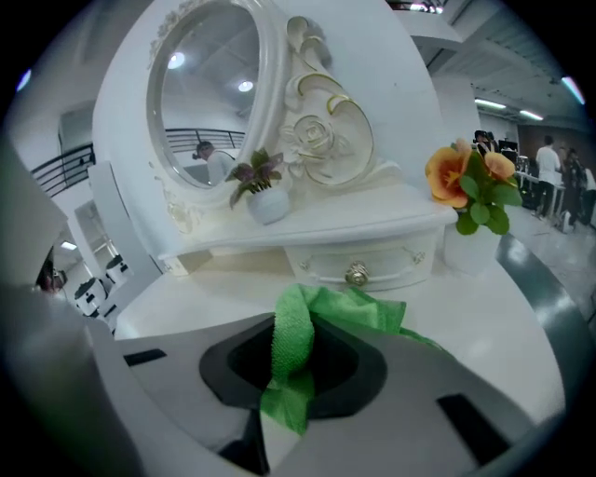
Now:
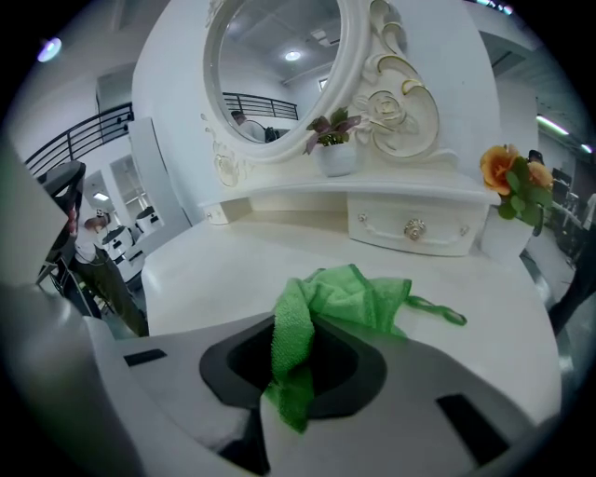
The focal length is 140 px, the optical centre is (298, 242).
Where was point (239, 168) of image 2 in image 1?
[191, 214]
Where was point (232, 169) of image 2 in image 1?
[184, 216]
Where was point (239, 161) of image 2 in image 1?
[190, 208]
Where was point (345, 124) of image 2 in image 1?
[266, 167]
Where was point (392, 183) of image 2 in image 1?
[318, 233]
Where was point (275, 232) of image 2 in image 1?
[229, 283]
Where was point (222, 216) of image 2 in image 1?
[181, 268]
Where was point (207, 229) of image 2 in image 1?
[171, 281]
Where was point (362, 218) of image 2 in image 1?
[303, 266]
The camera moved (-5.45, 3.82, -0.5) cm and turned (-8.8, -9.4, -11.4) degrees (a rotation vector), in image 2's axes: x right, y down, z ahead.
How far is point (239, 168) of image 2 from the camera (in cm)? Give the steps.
Same point in image 1: (191, 214)
Lens distortion: too large to triangulate
Depth by eye: about 42.1 cm
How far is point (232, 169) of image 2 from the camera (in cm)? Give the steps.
Same point in image 1: (184, 216)
Lens distortion: too large to triangulate
Depth by eye: about 43.6 cm
